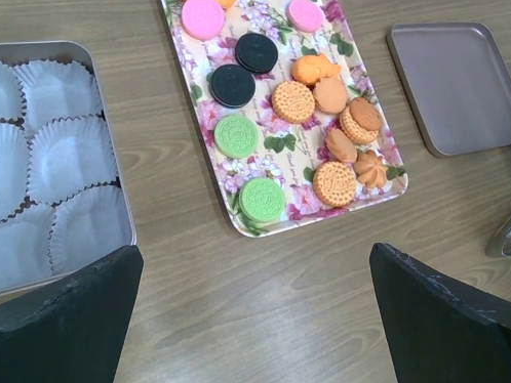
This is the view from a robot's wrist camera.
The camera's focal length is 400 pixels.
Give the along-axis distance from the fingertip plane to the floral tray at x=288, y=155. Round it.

0.22 m

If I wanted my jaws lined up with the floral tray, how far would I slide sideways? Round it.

0.03 m right

